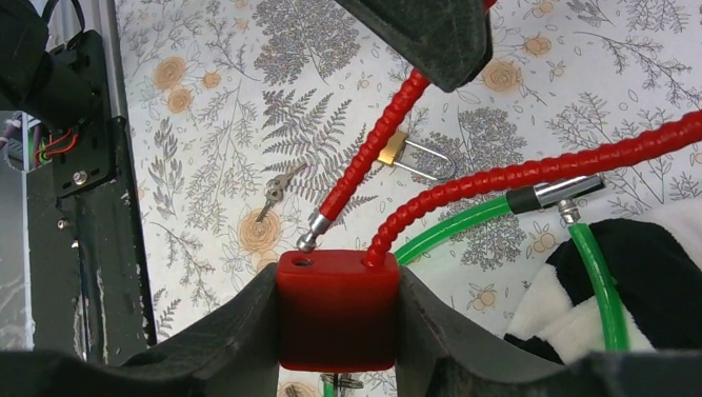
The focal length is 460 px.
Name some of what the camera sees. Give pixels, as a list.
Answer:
- red cable (522, 166)

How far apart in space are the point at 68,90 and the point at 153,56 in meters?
0.09

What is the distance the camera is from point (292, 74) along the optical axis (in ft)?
1.43

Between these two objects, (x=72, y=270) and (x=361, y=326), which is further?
(x=72, y=270)

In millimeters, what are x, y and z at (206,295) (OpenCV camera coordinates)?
(-123, 83, 382)

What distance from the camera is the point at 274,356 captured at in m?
0.11

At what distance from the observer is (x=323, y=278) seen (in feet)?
0.39

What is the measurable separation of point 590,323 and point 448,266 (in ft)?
0.33

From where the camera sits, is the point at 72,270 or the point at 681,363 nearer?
the point at 681,363

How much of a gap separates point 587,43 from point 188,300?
39.1 cm

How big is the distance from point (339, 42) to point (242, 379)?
0.40m

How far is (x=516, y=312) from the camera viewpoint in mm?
311

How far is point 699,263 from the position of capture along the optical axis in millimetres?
261

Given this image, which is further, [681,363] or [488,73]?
[488,73]

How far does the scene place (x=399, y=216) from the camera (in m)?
0.12

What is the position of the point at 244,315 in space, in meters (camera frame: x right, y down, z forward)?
(-0.023, 0.025, 0.097)

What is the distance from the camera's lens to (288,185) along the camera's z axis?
0.40m

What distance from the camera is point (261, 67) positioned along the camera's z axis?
450mm
